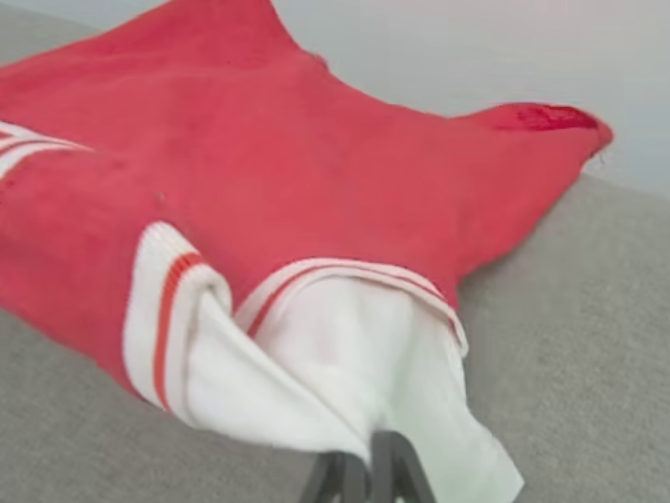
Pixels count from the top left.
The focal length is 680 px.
Q1. Can you tell how far point (x=2, y=374) is from the camera?
(A) 116.0 centimetres (B) 55.3 centimetres (C) 26.4 centimetres (D) 243.3 centimetres
A1. C

Q2. Can you tell how far point (x=562, y=47) is from the camera?
(A) 25.1 centimetres (B) 51.9 centimetres
A2. B

Q3. Can you tell how far point (x=651, y=256) is from the camera?
(A) 68.1 centimetres (B) 31.4 centimetres (C) 100.3 centimetres (D) 46.2 centimetres
A3. B

Q4. Can you tell how far point (x=499, y=330) is from the camera?
(A) 149.6 centimetres (B) 85.2 centimetres (C) 48.5 centimetres (D) 27.6 centimetres
A4. D

